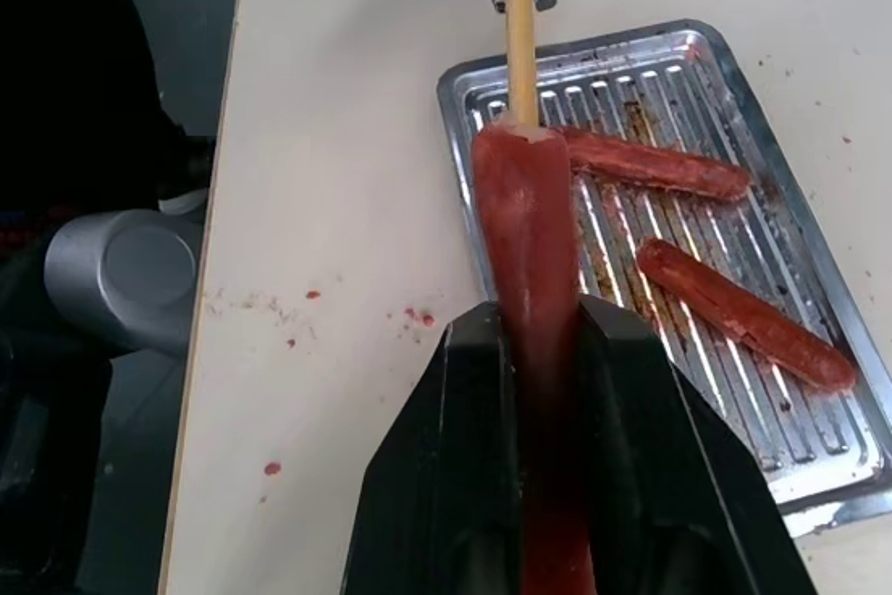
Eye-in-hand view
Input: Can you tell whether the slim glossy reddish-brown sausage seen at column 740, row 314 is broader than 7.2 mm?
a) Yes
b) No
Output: a
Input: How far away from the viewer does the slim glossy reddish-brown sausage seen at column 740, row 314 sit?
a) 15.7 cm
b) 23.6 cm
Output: b
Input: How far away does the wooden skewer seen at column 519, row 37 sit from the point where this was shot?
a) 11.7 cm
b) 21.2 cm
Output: a
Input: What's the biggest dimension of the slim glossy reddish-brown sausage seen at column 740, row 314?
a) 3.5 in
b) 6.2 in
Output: a
